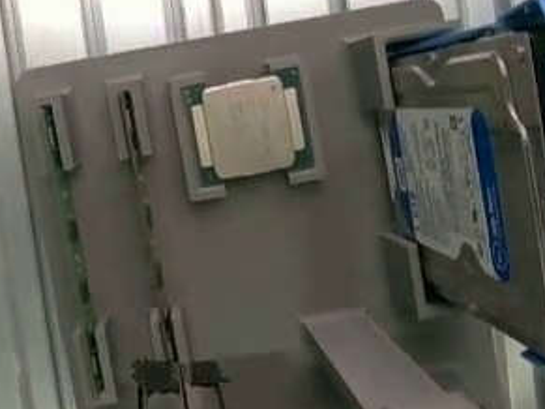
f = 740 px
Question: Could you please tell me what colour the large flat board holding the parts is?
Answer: Grey

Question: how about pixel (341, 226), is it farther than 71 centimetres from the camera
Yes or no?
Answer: no

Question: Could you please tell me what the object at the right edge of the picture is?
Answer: A hard drive

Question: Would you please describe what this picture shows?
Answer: A grey board with holders carries a computer processor, two thin green circuit boards standing on edge and a hard drive, with the dark tips of a gripper visible at the bottom.

